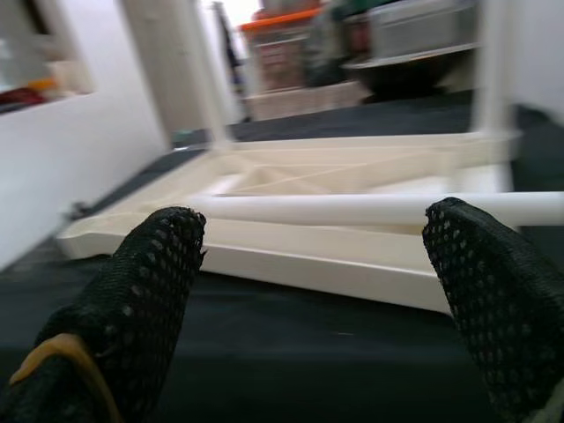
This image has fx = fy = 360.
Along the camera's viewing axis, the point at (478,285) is 7.5 cm out.
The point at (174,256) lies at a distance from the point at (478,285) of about 6.6 cm.
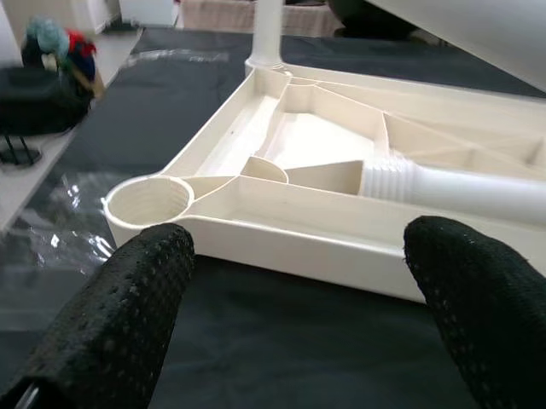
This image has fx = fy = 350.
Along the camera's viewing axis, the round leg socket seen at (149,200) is 21.0 cm out.
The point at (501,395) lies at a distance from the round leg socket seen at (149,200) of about 19.1 cm.
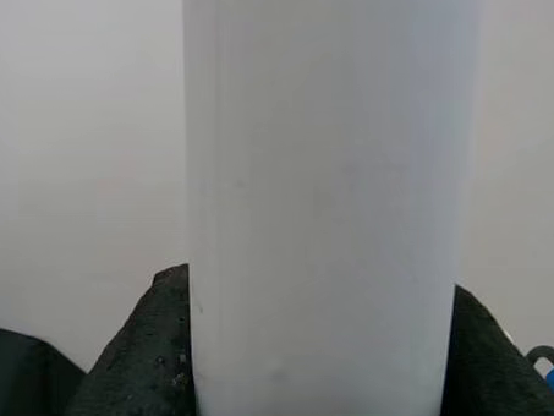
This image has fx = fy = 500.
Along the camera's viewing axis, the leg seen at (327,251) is 5.5 cm out.
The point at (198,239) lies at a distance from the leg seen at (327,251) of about 1.7 cm.
